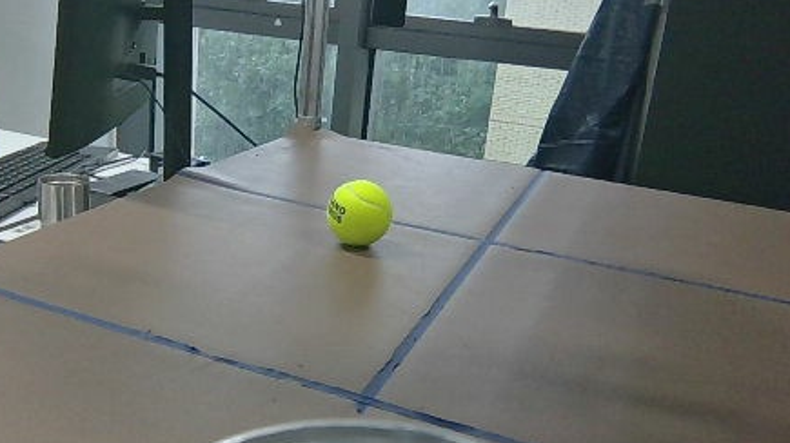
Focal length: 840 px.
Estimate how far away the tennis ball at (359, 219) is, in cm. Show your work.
Actual size ~ 6.7 cm
Opposite edges: (359, 180), (359, 246)
Size in pixels = 246 - 180 = 66 px
Distance = focal length * actual size / size in pixels = 840 * 6.7 / 66 = 85.3 cm
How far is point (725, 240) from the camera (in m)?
1.008
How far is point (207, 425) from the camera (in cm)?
52.8
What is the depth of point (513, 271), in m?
0.844
